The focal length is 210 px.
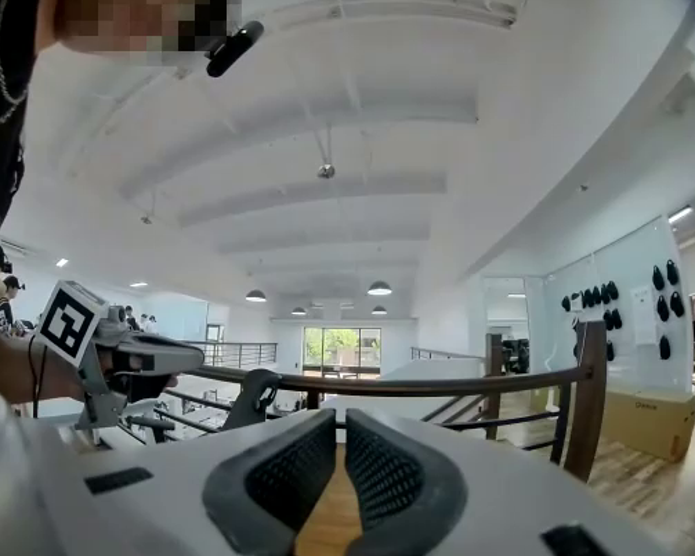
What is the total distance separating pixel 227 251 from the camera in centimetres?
495.2

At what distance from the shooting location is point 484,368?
81.69 inches

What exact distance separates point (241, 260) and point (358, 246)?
3.227 m

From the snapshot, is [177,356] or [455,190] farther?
[455,190]

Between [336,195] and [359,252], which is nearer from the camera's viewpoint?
[336,195]

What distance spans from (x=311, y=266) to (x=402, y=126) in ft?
13.938

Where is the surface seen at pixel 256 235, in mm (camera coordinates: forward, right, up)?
(4639, -2113, 1013)

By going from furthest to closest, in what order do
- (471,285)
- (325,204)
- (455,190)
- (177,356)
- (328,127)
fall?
1. (325,204)
2. (471,285)
3. (455,190)
4. (328,127)
5. (177,356)

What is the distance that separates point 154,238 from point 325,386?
17.813 ft

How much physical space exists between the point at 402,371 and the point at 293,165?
10.475 ft

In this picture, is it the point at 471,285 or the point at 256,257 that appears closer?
the point at 471,285

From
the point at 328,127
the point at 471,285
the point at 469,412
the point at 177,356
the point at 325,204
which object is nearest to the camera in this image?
the point at 177,356

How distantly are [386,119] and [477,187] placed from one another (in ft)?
4.155

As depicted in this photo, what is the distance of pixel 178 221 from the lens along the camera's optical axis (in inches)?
155.20

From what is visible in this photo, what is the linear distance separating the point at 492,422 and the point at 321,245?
15.112 feet

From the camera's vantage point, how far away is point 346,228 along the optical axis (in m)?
4.284

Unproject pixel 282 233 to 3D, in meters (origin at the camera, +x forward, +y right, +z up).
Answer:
(4.583, -1.453, 1.028)

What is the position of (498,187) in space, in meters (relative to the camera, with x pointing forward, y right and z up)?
(1.706, 1.427, 0.896)

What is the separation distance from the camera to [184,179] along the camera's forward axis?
2860mm

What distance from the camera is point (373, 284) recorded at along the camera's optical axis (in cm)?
427.5

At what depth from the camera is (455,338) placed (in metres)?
3.502

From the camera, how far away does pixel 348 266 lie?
19.096 ft

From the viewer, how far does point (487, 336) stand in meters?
2.098
